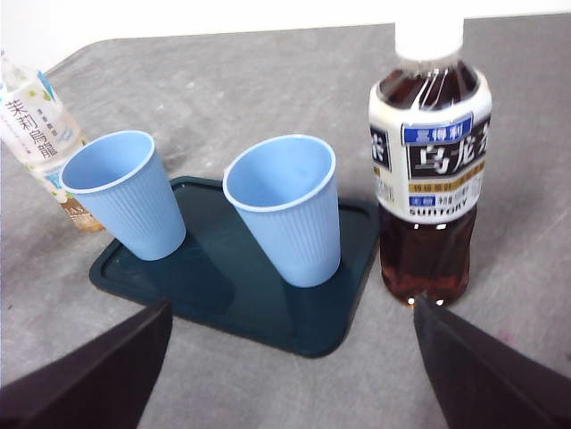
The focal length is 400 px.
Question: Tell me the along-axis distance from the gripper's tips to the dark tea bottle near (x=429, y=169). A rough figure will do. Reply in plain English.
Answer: About 100 mm along the axis.

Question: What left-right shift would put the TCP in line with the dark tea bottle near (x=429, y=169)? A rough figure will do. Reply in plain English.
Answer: It comes to 71 mm right.

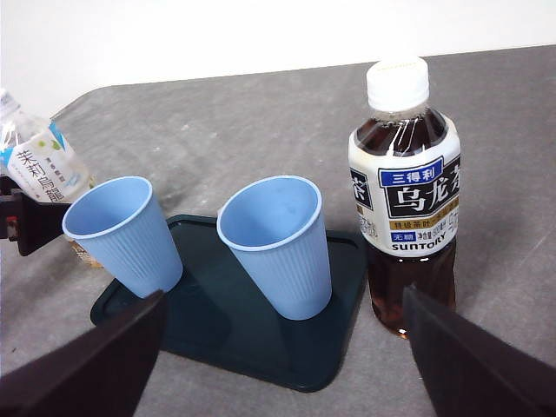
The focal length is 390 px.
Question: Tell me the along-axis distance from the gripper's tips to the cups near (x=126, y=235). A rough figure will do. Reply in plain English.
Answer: About 194 mm along the axis.

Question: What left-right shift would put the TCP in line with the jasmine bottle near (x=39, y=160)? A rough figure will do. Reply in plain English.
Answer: It comes to 221 mm left.

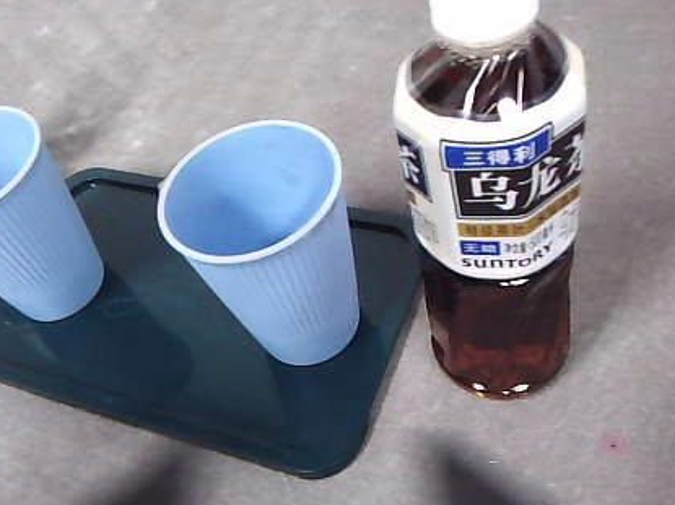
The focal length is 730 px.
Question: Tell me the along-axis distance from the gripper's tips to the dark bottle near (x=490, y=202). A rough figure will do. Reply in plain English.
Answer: About 130 mm along the axis.

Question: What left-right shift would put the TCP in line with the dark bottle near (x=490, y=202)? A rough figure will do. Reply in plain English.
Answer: It comes to 60 mm right.

